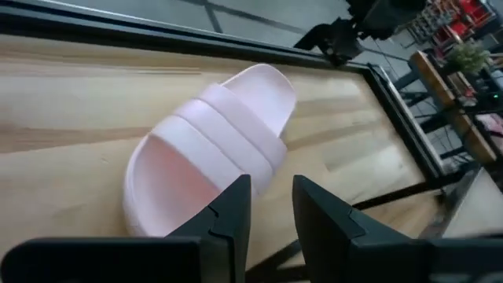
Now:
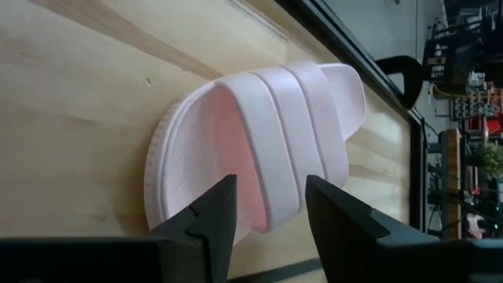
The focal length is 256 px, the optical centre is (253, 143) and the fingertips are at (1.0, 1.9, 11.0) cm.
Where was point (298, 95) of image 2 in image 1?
[212, 113]
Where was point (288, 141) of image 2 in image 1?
[225, 152]
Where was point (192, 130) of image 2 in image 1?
[147, 176]
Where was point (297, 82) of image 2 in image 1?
[207, 104]
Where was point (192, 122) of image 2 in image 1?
[144, 171]
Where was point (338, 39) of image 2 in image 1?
[243, 50]
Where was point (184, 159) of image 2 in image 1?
[150, 200]
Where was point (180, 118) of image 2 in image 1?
[131, 173]
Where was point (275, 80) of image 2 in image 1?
[189, 111]
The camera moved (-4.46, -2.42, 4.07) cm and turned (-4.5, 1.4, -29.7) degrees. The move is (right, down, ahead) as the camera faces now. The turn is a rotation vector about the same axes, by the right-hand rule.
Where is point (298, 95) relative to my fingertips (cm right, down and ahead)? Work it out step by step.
In image 1: (212, 113)
Lens distortion: small
With the camera's turn undone = (212, 113) rotated by (4.5, -1.4, 29.7) degrees = (231, 75)
Parallax in x = 231 - 298 = -67 px
Pixels from centre = 231 - 253 = -22 px
Depth = (focal length * move right - pixels from centre * move ahead) / parallax = (256 * (-4.46) - (-22) * 4.07) / (-67) = (-1141.76 - (-89.54)) / (-67) = -1052.22 / (-67) = 15.7 cm
Right of the camera = (x - centre x) * depth / focal length = (298 - 253) * 15.7 / 256 = 2.8 cm
Down from the camera = (y - centre y) * depth / focal length = (95 - 143) * 15.7 / 256 = -2.9 cm
From the fingertips = (right, down, depth) - fingertips = (2.8, -2.9, 15.7) - (1.0, 1.9, 11.0) = (1.8, -4.8, 4.7) cm
Is that point where the fingertips would close? no
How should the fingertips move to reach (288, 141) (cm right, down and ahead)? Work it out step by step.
In image 1: (225, 152)
Lens distortion: small
With the camera's turn undone = (225, 152) rotated by (4.5, -1.4, 29.7) degrees = (223, 116)
Parallax in x = 223 - 288 = -65 px
Pixels from centre = 223 - 253 = -30 px
Depth = (focal length * move right - pixels from centre * move ahead) / parallax = (256 * (-4.46) - (-30) * 4.07) / (-65) = (-1141.76 - (-122.1)) / (-65) = -1019.66 / (-65) = 15.7 cm
Right of the camera = (x - centre x) * depth / focal length = (288 - 253) * 15.7 / 256 = 2.1 cm
Down from the camera = (y - centre y) * depth / focal length = (141 - 143) * 15.7 / 256 = -0.1 cm
From the fingertips = (right, down, depth) - fingertips = (2.1, -0.1, 15.7) - (1.0, 1.9, 11.0) = (1.1, -2.0, 4.7) cm
Is that point where the fingertips would close? no
